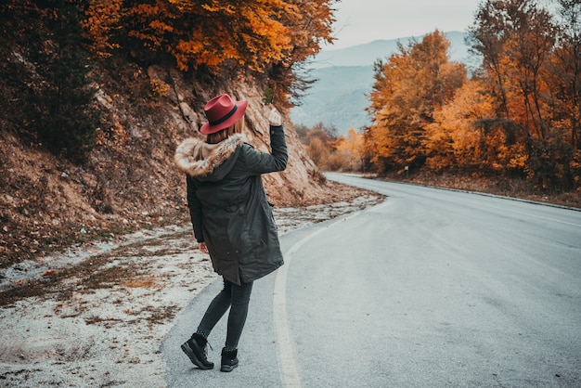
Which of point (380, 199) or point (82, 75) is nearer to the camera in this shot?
point (82, 75)

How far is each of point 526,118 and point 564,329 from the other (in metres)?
26.9

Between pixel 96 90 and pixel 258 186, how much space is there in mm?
7988

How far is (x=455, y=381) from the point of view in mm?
3443

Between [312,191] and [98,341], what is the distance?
1771 centimetres

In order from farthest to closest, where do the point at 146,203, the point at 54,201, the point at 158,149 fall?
1. the point at 158,149
2. the point at 146,203
3. the point at 54,201

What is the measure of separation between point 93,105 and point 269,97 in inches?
403

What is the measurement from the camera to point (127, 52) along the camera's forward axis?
16.3 m

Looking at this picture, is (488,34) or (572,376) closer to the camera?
(572,376)

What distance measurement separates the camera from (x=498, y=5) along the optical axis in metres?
28.4

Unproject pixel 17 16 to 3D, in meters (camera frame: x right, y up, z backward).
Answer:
(-7.04, 4.58, -12.02)

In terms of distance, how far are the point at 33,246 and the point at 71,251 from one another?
22.8 inches

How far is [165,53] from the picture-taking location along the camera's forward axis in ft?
56.3

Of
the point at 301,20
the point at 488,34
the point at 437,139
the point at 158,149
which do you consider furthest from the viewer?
the point at 437,139

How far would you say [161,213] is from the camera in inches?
475

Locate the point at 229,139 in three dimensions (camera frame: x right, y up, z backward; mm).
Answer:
(-461, 412, -3541)

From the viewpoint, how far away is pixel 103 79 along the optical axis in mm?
14500

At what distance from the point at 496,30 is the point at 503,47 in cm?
157

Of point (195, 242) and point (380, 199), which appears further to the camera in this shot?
point (380, 199)

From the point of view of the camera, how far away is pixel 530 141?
28.2 meters

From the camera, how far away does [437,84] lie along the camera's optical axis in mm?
41219

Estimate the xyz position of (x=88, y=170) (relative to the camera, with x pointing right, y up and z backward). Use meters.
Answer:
(-4.82, 0.56, -11.13)

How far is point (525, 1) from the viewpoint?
2705cm
